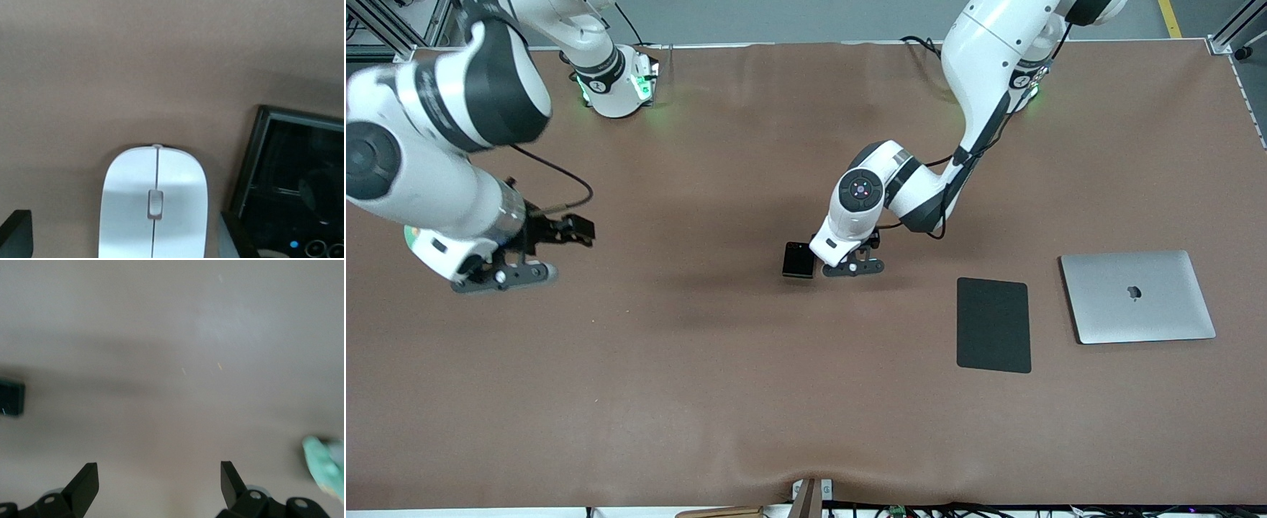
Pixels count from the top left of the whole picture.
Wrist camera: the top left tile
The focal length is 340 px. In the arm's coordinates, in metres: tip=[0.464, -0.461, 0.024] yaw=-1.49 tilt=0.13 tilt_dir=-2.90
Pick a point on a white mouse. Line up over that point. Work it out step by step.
White mouse: at (153, 235)
Spot straight below the gripper: (126, 221)
Offset right in the picture ≈ 0.014 m
Offset up in the picture ≈ -0.008 m
Picture right, in the arm's axes = (cos(yaw), sin(yaw)) = (cos(-1.49), sin(-1.49)) = (0.081, -0.997)
Picture up, in the arm's axes = (-sin(yaw), cos(yaw)) = (0.997, 0.081)
Move = offset right × picture right + offset up × picture up = 0.014 × (0.081, -0.997) + (-0.008) × (0.997, 0.081) = (-0.007, -0.015) m
Goal = tip + move = (0.464, -0.461) + (-0.007, -0.015) = (0.457, -0.476) m
Distance to move = √((-0.007)² + (-0.015)²) = 0.017 m
Lined up before the move (within 0.02 m)? 0.017 < 0.02, so yes
